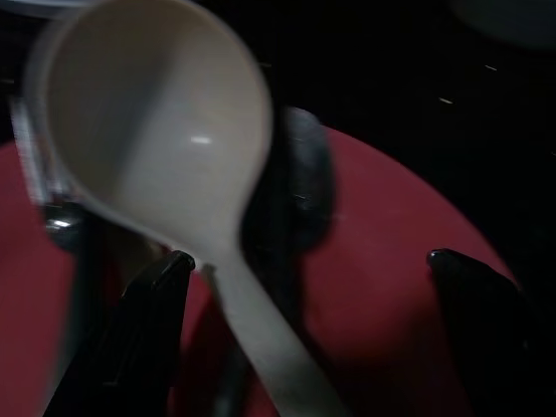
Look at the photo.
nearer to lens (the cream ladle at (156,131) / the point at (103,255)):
point at (103,255)
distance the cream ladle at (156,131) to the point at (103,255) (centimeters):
4.9
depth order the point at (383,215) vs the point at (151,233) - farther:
point at (383,215)
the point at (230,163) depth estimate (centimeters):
13.6
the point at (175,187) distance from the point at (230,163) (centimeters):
2.0
